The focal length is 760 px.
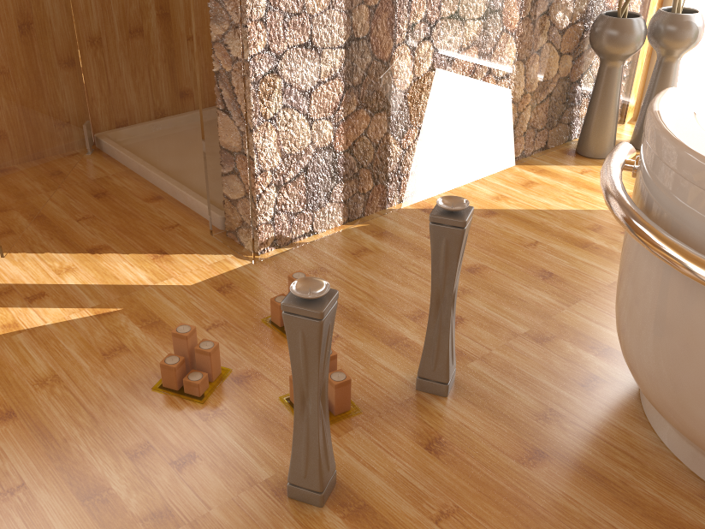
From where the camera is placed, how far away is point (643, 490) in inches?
60.5

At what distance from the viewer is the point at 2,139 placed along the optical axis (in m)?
2.24

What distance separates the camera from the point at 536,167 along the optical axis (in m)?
3.00

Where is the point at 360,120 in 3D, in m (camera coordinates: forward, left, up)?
(2.37, -0.02, 0.45)

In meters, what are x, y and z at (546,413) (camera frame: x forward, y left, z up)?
(1.73, -0.44, -0.34)

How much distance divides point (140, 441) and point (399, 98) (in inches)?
54.1

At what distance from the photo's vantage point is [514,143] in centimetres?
296

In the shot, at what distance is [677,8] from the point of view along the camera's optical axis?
116 inches

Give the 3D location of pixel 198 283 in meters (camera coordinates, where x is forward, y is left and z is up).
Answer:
(2.20, 0.45, -0.06)

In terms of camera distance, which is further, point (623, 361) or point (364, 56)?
point (364, 56)

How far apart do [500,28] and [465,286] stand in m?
0.98

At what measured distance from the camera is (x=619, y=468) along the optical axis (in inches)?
62.6

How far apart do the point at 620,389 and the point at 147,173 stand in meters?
1.84

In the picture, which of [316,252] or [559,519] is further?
[316,252]

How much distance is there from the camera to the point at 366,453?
1608 mm

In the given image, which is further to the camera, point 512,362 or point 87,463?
point 512,362

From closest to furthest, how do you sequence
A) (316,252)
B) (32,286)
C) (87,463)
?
(87,463) < (32,286) < (316,252)

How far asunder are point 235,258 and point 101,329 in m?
0.50

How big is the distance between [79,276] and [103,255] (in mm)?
135

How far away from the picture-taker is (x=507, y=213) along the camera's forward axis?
2640 mm

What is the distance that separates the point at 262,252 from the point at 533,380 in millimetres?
907

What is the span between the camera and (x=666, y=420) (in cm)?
153

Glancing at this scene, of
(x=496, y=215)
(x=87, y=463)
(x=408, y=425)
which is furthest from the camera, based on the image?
(x=496, y=215)
